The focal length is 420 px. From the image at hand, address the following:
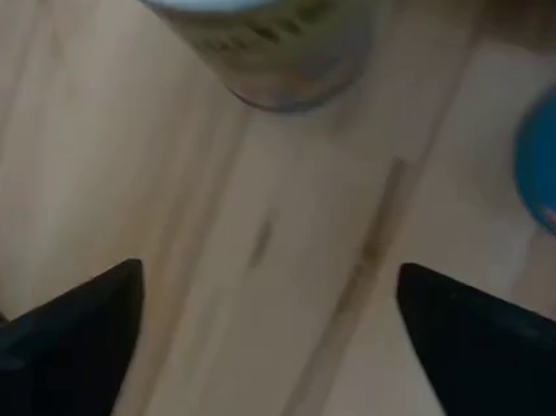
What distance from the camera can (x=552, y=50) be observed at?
15.0cm

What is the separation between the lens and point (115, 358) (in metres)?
0.081

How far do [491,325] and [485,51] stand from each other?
111mm

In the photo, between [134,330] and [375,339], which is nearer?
[134,330]

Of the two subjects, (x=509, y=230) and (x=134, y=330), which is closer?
(x=134, y=330)

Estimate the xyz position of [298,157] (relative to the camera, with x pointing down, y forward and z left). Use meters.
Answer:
(-0.019, 0.163, -0.008)

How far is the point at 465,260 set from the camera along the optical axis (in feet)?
0.513

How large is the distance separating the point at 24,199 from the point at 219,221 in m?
0.091

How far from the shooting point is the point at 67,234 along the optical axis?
177mm

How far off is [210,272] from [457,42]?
12.5 centimetres

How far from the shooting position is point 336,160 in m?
0.161

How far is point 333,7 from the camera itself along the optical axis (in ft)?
0.289

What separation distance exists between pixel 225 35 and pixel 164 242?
105 millimetres

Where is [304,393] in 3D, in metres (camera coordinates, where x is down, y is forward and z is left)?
(0.073, 0.166, -0.010)

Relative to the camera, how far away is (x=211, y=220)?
6.64 inches

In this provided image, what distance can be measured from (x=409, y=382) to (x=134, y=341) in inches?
4.37

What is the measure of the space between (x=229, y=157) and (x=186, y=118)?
0.079 ft

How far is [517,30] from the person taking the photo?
0.152 metres

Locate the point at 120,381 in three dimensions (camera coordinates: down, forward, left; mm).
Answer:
(36, 85, 33)

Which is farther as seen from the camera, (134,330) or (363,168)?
(363,168)

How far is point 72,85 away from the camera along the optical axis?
17.4 centimetres
